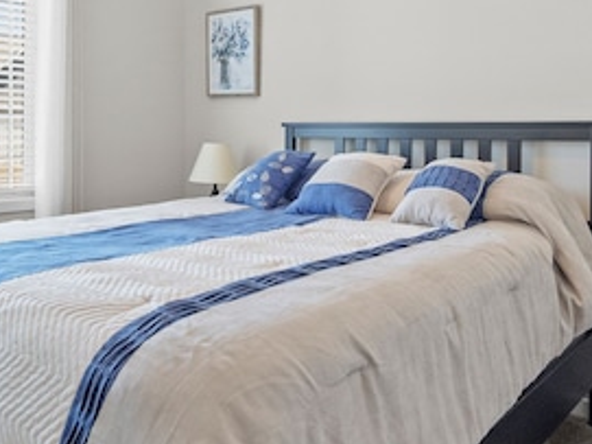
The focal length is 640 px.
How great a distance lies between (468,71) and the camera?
117 inches

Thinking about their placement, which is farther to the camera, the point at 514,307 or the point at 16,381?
the point at 514,307

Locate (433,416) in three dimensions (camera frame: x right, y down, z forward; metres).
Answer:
(0.31, 0.43, 1.53)

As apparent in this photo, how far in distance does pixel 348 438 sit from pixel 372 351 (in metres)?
0.18

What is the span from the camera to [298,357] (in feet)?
4.03

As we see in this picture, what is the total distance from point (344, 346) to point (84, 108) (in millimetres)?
2867

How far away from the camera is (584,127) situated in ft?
8.55

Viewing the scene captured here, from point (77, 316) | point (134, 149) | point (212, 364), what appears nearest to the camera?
point (212, 364)

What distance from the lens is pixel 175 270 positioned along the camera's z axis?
1719 millimetres

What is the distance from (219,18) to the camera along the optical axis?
13.1 ft

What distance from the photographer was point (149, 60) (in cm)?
404

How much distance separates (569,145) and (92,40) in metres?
2.70

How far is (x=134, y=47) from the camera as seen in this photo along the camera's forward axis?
394 centimetres

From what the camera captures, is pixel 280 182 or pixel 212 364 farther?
pixel 280 182

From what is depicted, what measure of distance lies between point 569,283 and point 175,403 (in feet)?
5.57

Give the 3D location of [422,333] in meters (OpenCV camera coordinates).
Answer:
(0.29, 0.25, 1.54)

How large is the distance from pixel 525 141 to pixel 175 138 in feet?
7.76

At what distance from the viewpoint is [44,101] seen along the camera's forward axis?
3443mm

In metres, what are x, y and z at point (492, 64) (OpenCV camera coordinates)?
(0.91, -0.74, 2.90)

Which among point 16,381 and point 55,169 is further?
point 55,169

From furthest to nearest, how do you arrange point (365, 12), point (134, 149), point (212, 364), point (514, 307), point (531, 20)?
point (134, 149) → point (365, 12) → point (531, 20) → point (514, 307) → point (212, 364)

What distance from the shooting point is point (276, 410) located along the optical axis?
1144 mm

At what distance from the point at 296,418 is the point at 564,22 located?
2226 mm
